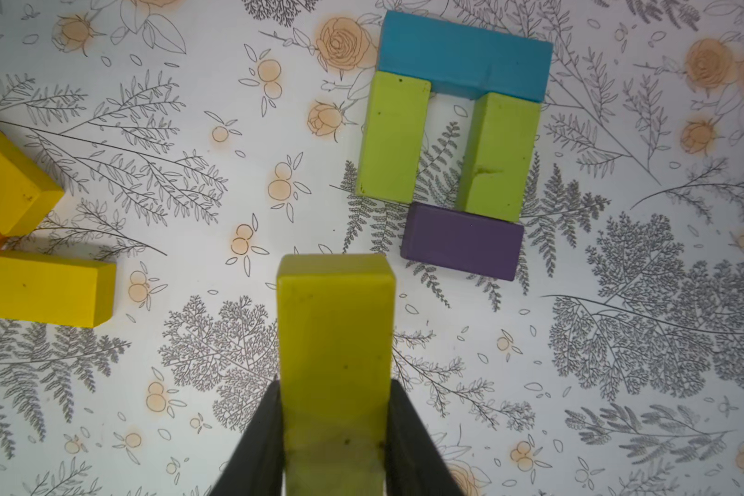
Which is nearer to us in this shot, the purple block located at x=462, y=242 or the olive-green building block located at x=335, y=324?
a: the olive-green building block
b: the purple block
a: the olive-green building block
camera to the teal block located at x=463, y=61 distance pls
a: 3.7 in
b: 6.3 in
b: 6.3 in
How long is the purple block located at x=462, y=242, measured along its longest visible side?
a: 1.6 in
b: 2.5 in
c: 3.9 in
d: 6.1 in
b: 2.5 in
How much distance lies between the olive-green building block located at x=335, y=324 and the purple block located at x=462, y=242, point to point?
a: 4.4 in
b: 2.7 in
a: 4.4 in
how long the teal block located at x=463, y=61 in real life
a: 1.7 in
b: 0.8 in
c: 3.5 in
c: 3.5 in
